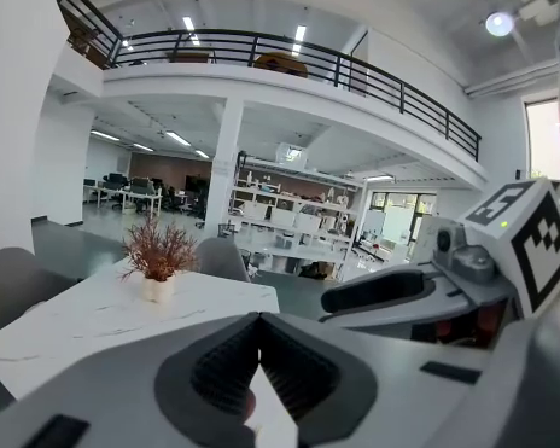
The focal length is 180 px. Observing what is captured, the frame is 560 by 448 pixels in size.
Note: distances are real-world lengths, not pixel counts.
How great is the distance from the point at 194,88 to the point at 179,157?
3.409m

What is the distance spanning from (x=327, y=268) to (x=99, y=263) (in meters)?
3.413

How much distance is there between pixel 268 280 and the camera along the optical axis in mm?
2500

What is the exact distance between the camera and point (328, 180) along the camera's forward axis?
274.2cm

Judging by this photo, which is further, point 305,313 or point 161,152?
point 161,152

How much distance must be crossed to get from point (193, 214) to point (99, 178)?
310.9cm

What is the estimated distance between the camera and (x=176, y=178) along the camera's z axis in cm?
494.4

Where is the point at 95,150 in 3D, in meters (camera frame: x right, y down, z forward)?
(-5.112, -2.111, 3.383)

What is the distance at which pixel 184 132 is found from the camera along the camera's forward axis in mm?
4150

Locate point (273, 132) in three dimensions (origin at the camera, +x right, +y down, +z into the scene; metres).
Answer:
(-0.110, -1.973, 3.658)

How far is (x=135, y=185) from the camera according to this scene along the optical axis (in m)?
4.180

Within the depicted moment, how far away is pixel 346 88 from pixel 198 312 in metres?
3.455

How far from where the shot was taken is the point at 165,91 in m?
1.942

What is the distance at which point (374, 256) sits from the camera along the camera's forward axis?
17.002 feet

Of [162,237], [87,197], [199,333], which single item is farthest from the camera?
[87,197]

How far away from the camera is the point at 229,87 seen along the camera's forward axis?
204.4 cm

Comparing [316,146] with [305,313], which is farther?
[316,146]

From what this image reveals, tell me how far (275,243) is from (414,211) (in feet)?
13.706

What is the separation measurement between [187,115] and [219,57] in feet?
4.888

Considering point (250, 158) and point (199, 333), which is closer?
point (199, 333)

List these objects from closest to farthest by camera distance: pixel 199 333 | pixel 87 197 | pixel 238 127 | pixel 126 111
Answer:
pixel 199 333 < pixel 238 127 < pixel 126 111 < pixel 87 197

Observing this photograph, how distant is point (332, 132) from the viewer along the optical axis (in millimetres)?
2937

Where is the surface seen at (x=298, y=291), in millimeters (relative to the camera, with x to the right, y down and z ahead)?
(266, 921, 2412)
